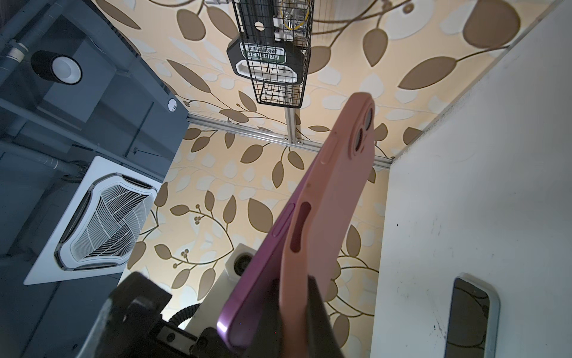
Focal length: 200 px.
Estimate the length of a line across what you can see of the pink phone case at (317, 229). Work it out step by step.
Actual span ≈ 12.5 cm
Opposite edges: (282, 333), (365, 93)
Span in the image = √((365 − 282)² + (333 − 93)²) = 254 px
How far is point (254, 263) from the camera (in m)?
0.086
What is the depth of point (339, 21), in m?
0.403
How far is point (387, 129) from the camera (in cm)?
65.1
